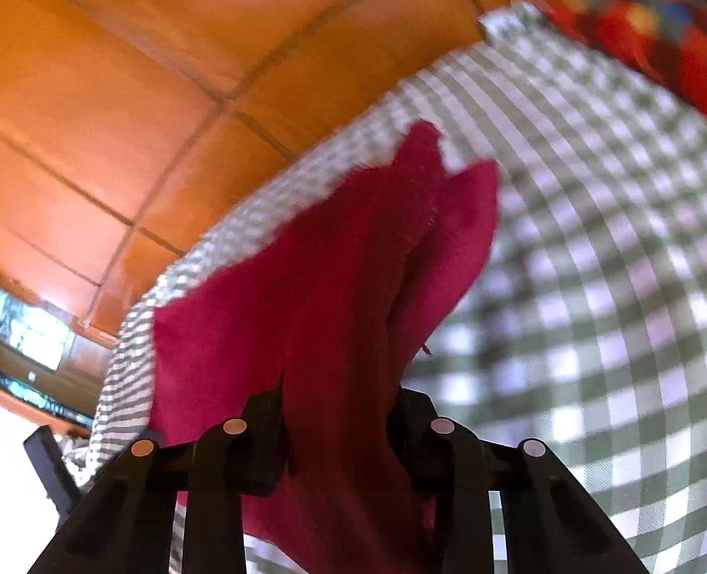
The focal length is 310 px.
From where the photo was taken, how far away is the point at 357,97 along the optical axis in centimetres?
41.9

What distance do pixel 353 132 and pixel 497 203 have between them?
26.1 centimetres

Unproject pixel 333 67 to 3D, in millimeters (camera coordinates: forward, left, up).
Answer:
(378, 26, 324)

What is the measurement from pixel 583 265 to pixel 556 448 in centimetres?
9.6

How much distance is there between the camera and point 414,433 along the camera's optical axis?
79 mm

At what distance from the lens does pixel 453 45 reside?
339mm

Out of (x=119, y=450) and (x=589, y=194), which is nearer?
(x=589, y=194)

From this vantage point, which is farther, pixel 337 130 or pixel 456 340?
pixel 337 130

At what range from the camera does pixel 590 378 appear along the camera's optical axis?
11.2 centimetres

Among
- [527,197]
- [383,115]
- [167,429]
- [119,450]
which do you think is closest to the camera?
[527,197]

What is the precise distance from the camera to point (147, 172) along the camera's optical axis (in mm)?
493

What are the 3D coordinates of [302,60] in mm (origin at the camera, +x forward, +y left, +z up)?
(365, 70, 333)

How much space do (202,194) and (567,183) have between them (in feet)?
1.98

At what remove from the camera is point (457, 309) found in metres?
0.18

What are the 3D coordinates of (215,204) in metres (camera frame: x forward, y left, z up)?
(0.577, 0.278, 0.170)

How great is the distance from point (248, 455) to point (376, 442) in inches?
1.43

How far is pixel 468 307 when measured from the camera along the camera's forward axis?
174mm

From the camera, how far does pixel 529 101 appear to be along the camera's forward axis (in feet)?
0.68

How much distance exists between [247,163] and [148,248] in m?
0.38

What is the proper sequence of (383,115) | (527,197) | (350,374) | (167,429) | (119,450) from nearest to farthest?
1. (350,374)
2. (527,197)
3. (167,429)
4. (383,115)
5. (119,450)

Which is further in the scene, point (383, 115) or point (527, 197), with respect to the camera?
point (383, 115)

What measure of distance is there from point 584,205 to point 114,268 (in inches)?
39.20

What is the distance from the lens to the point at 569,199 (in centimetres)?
15.7
